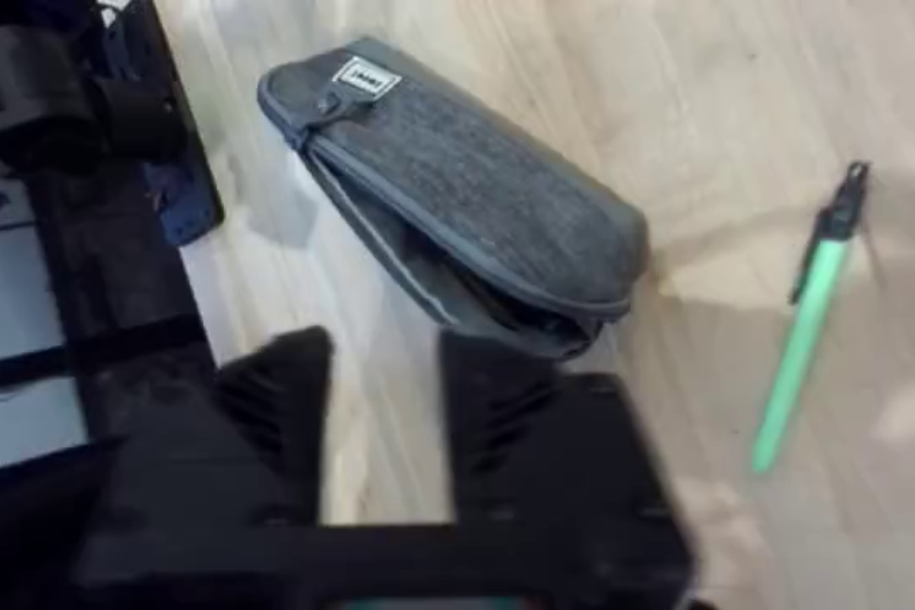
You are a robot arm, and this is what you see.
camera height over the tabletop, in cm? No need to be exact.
~33 centimeters

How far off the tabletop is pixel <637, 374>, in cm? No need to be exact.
~0 centimeters

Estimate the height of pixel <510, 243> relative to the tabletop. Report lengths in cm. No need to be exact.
~9 centimeters

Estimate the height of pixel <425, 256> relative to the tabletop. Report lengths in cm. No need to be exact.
~9 centimeters

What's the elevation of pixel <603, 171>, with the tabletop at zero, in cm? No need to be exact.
~0 centimeters

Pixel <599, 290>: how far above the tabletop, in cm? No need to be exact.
~7 centimeters

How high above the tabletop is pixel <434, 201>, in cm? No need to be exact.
~9 centimeters

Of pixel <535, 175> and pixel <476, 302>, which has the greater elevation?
pixel <476, 302>

